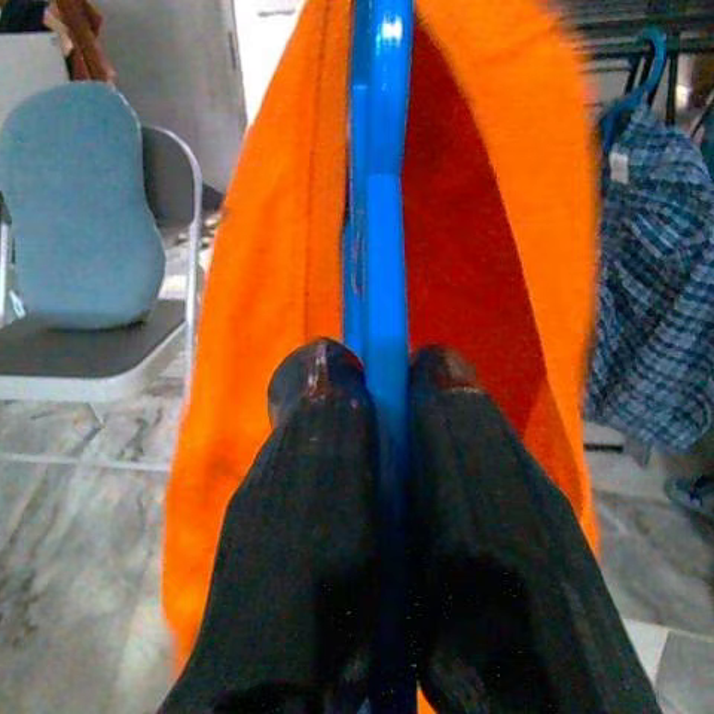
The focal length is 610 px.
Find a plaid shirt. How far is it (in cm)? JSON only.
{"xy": [687, 335], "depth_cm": 66.3}
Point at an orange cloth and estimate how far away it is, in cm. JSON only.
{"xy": [500, 171], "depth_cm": 10.7}
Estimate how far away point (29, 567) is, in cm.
107.7
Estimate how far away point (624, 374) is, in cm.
72.5
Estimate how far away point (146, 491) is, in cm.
121.8
